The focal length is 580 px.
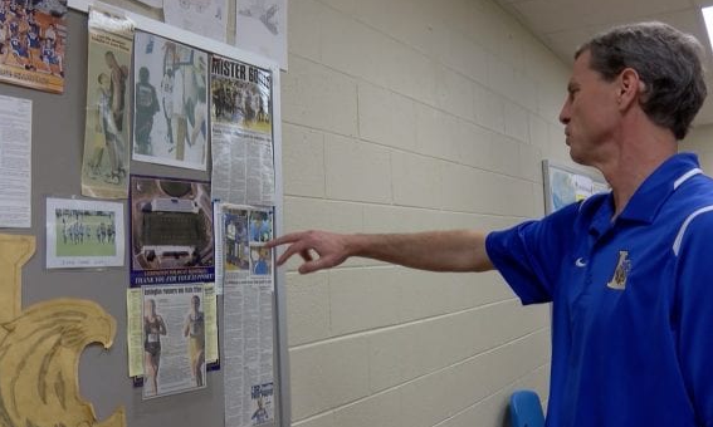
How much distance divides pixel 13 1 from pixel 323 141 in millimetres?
880

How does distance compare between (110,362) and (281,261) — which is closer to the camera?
(110,362)

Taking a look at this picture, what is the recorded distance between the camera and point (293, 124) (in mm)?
1613

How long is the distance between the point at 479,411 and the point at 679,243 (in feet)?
5.72

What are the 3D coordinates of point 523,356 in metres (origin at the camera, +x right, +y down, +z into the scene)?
(0.86, 0.74, 2.97)

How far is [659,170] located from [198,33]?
3.46 ft

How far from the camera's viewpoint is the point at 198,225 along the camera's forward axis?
131 cm

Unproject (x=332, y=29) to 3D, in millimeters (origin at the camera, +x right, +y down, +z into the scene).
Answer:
(-75, -576, 1800)

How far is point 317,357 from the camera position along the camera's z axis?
163 centimetres

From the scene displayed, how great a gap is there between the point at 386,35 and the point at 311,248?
1.02m

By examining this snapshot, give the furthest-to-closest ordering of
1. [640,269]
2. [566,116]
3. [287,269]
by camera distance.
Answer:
[287,269], [566,116], [640,269]

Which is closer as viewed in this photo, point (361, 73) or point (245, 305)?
point (245, 305)

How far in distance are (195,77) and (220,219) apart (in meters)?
0.33

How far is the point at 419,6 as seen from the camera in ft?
7.54

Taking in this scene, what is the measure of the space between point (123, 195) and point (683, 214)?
3.45ft

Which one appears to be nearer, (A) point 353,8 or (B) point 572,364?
(B) point 572,364

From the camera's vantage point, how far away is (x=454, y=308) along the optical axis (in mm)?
2371

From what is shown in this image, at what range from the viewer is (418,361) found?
2.09 meters

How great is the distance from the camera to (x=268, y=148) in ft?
4.91

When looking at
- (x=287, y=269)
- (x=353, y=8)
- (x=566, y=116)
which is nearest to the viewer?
(x=566, y=116)

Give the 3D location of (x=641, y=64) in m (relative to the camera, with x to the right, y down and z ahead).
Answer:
(0.58, -0.30, 1.16)

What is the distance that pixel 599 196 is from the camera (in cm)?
129

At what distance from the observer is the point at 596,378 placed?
104 cm
